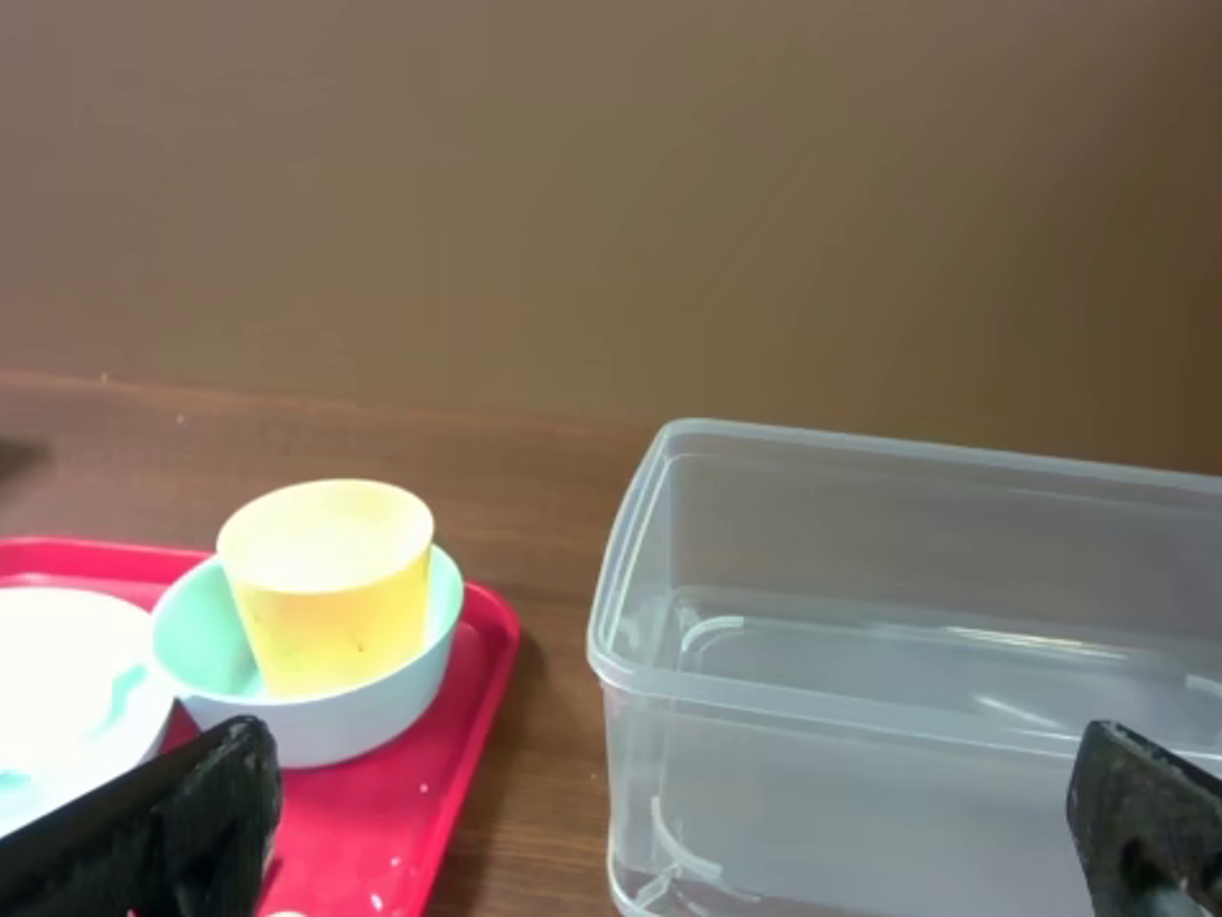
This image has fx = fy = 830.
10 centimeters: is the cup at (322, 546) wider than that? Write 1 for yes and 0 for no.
0

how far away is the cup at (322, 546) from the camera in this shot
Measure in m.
0.31 meters

